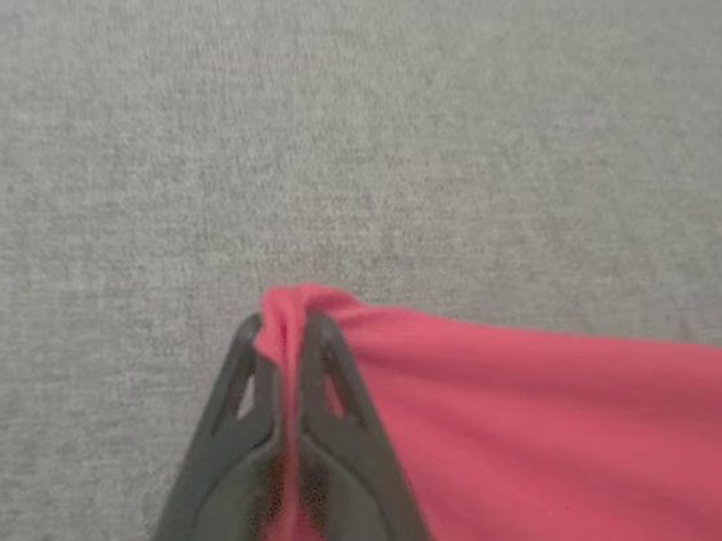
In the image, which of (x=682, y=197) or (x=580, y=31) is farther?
(x=580, y=31)

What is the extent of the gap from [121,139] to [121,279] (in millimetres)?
35

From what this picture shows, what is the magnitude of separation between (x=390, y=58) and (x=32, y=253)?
0.338ft

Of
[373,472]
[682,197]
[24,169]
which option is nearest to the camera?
[373,472]

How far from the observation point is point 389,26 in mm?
181

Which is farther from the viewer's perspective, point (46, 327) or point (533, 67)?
point (533, 67)

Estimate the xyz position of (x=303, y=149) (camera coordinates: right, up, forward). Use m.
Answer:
(-0.013, 0.028, 0.150)

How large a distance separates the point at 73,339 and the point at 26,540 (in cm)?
3.5

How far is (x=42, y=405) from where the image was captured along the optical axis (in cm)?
10.9

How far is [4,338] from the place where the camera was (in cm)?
11.2

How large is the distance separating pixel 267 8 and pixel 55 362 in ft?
0.359

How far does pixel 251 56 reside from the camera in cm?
16.2

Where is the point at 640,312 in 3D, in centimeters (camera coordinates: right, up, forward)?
(6.2, -0.9, 15.2)

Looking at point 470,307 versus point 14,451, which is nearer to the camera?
point 14,451

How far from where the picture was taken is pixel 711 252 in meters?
0.167

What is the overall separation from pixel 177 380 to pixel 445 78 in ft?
0.350

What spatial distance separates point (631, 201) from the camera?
0.169m

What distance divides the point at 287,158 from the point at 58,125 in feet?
0.167

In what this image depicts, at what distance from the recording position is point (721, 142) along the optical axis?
19.0 centimetres

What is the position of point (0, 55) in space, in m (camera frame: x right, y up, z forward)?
(-0.083, 0.050, 0.143)

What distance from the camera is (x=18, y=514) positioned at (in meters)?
0.100

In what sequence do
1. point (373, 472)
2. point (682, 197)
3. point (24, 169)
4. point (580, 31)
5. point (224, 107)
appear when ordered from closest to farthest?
1. point (373, 472)
2. point (24, 169)
3. point (224, 107)
4. point (682, 197)
5. point (580, 31)

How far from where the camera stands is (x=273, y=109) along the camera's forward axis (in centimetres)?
15.4
